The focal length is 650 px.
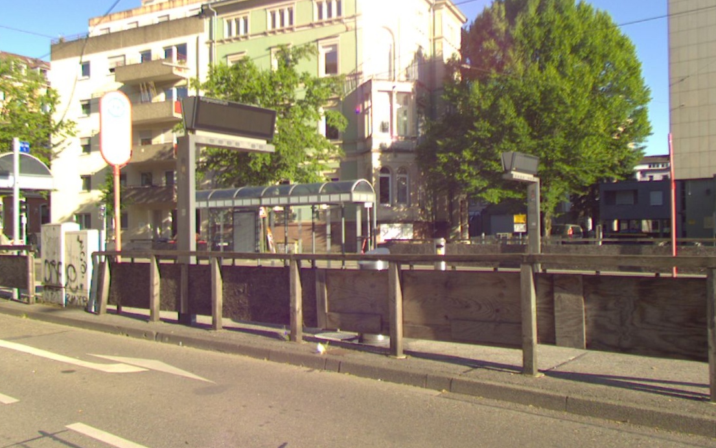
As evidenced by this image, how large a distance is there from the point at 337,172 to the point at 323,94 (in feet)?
17.9

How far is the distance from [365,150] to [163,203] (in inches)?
555

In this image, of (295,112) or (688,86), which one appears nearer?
(295,112)

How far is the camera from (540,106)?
104 feet

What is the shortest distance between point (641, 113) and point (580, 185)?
16.8ft

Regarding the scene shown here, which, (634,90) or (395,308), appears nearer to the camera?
(395,308)

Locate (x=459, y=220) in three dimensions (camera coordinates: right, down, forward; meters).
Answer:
(6.69, -0.20, 43.35)

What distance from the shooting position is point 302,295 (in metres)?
7.52

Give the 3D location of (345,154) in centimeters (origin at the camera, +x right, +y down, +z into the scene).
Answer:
(-82, -400, 3811)

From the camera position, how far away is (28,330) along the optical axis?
9487 mm

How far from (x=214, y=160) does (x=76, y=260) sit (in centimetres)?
2577

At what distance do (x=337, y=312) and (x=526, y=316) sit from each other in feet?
7.25

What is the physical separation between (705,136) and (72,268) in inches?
1372

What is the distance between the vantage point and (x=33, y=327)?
9.71 m

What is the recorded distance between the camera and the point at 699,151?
36187 millimetres

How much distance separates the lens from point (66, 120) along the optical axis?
47.6 meters

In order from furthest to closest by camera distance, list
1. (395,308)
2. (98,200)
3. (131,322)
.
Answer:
(98,200)
(131,322)
(395,308)

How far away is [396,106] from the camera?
3746 centimetres

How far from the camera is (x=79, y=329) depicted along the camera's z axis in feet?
31.2

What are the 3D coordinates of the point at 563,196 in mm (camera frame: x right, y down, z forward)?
(12645, -1648, 40917)

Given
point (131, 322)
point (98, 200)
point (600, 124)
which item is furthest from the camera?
point (98, 200)

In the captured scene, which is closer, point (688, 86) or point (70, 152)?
point (688, 86)

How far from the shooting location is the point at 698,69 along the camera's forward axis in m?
36.2
